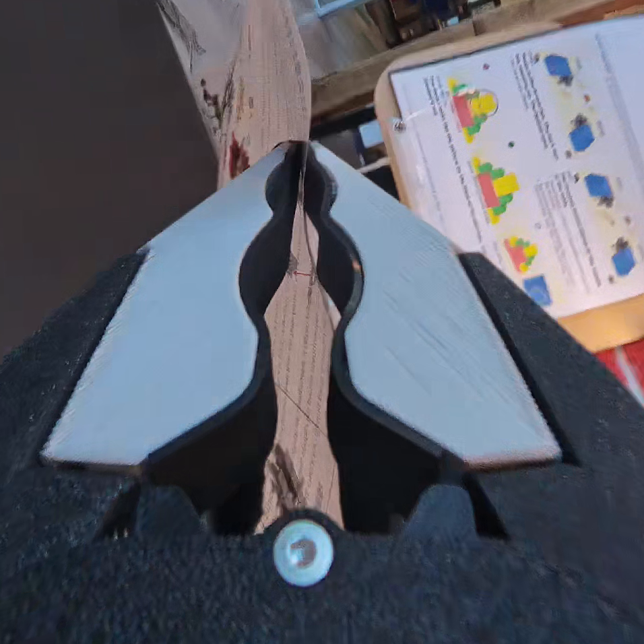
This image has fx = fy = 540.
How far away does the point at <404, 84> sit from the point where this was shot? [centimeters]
around 52.4 cm
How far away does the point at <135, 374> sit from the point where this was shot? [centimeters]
around 7.6 cm
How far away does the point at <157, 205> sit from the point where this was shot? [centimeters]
around 39.0 cm
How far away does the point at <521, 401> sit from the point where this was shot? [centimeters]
around 7.5 cm
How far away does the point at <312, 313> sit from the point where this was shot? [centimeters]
around 63.5 cm
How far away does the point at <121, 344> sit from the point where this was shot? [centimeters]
around 8.0 cm
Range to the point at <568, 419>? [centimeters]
around 7.3 cm
